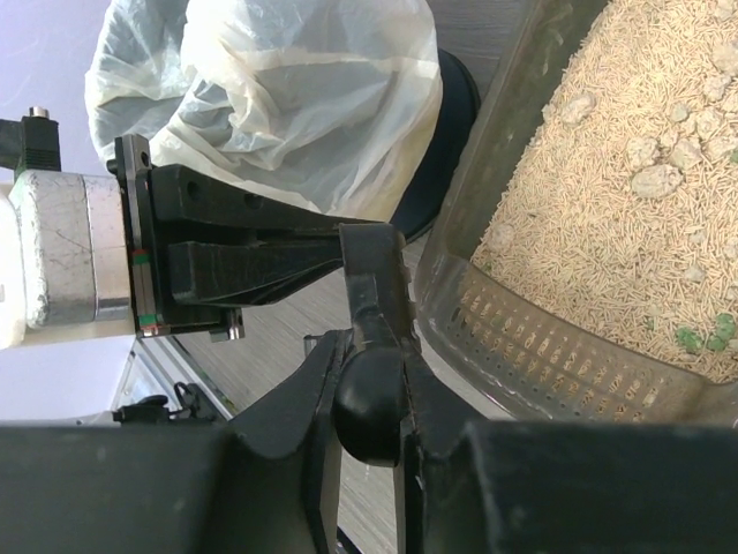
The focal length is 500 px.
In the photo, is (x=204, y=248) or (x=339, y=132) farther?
(x=339, y=132)

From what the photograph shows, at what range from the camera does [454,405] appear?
8.9 cm

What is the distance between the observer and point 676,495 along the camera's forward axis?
3.1 cm

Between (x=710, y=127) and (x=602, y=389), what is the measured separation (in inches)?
7.54

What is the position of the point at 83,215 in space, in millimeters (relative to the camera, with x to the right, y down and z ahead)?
(-78, -17, 137)

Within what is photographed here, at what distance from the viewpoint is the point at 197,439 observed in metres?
0.04

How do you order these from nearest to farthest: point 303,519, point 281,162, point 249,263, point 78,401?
point 303,519 < point 249,263 < point 281,162 < point 78,401

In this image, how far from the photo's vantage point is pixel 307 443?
0.230ft

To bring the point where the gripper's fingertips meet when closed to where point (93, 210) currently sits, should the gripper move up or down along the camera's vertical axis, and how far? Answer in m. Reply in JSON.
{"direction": "up", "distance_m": 0.038}

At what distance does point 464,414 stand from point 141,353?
0.88m

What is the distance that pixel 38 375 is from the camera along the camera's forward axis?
79.0 cm

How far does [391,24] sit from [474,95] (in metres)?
0.17

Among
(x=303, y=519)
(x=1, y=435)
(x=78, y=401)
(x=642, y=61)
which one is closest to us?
(x=1, y=435)

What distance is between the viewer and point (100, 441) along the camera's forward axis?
0.03 m

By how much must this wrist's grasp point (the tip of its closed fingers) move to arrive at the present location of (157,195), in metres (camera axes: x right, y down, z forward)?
(-0.079, -0.050, 0.039)

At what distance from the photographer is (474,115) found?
466mm

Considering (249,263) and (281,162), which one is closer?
(249,263)

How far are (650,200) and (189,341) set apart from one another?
2.122 feet

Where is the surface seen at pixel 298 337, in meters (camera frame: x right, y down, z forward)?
(-0.084, 0.072, 0.596)

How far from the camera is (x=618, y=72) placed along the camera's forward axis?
37.8 cm

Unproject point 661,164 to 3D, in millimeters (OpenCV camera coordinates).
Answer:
(208, -80, 349)

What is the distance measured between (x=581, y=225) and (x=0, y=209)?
35.6 centimetres

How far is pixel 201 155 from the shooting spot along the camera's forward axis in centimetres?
31.9

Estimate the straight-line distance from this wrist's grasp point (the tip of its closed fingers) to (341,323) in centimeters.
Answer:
40.5

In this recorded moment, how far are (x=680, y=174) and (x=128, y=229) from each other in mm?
340

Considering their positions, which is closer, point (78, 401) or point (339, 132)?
point (339, 132)

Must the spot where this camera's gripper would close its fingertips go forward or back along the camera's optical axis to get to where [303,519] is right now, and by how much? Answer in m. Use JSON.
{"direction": "back", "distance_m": 0.087}
